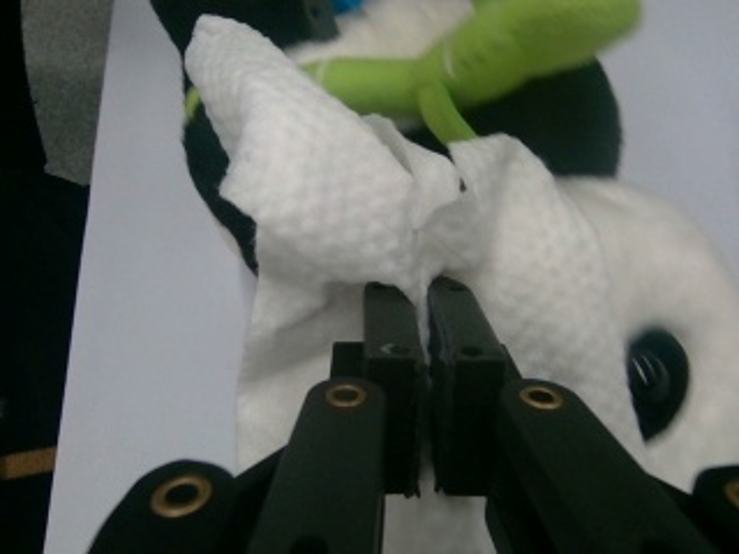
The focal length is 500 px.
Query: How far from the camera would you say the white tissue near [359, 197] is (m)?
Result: 0.094 meters.
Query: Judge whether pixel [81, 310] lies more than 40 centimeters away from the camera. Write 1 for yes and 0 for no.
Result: 0
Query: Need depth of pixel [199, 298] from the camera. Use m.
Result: The depth is 0.209 meters.
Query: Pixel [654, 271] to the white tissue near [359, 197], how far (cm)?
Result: Roughly 7.3 centimeters.
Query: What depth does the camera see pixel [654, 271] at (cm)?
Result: It's roughly 11.7 centimeters from the lens.
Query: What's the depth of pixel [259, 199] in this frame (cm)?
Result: Approximately 9.2 centimeters.
